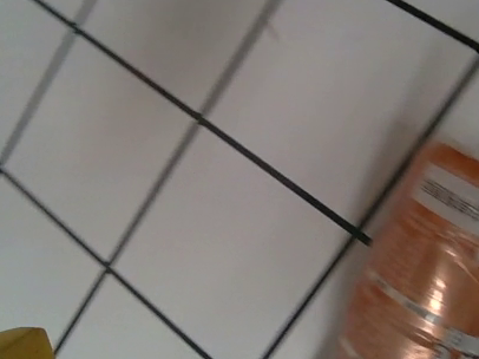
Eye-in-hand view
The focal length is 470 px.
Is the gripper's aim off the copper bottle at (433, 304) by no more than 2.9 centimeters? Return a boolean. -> false
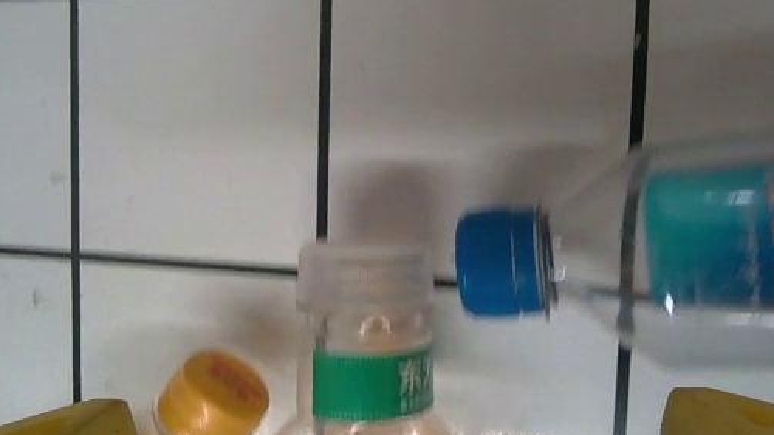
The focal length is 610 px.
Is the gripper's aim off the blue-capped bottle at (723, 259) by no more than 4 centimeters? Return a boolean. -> false
